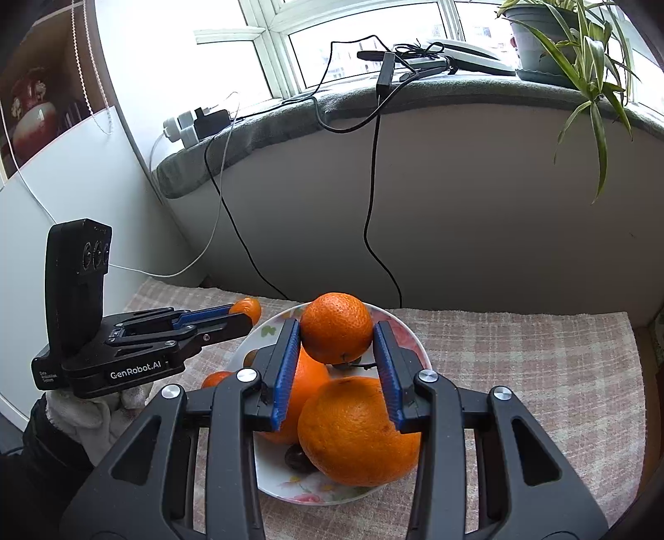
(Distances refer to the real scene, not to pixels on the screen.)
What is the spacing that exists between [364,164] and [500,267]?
239 millimetres

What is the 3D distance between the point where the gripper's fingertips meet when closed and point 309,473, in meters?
0.11

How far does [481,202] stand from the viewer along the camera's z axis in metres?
0.27

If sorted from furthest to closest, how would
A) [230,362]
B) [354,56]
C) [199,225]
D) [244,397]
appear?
1. [354,56]
2. [199,225]
3. [230,362]
4. [244,397]

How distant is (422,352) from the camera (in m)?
0.17

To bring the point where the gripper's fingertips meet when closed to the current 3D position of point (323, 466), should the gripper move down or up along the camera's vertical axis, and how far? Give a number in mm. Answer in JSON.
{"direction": "down", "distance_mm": 62}

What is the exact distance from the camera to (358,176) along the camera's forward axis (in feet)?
0.99

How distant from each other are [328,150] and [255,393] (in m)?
0.28

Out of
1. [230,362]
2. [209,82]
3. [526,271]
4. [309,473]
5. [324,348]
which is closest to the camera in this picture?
[324,348]

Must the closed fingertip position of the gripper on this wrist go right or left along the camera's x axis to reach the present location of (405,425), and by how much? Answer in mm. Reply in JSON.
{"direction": "right", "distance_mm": 20}

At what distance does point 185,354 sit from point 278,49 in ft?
3.79

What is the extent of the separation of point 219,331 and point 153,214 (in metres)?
0.49

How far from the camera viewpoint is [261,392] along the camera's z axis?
0.07m

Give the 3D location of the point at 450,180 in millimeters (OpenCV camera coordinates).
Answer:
(135, -95, 264)

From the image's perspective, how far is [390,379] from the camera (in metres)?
0.08

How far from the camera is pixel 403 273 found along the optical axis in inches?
14.91

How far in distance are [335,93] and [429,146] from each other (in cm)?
12.6

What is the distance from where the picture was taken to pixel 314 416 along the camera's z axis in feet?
0.36

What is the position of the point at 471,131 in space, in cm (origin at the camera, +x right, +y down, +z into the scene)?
(14.7, -13.9, 21.8)

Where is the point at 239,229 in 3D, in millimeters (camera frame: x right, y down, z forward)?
(-169, -59, 434)

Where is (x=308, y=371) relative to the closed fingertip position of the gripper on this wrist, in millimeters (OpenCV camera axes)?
(-18, 36, 29)

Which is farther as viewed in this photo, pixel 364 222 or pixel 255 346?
pixel 364 222

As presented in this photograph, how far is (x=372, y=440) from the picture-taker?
0.303 feet

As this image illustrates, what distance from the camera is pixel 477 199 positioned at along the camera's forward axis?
265 millimetres

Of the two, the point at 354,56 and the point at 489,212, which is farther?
the point at 354,56

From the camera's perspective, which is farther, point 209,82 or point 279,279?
point 209,82

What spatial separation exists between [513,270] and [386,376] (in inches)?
12.92
